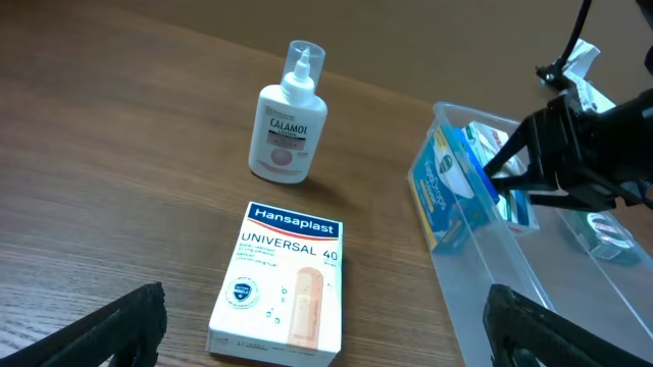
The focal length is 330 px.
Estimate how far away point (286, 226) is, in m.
0.258
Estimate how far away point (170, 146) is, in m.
0.345
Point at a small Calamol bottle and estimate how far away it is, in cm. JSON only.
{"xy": [291, 110], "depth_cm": 28.7}
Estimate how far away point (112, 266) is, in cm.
23.8
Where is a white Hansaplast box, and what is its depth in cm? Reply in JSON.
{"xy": [275, 324], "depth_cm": 20.3}
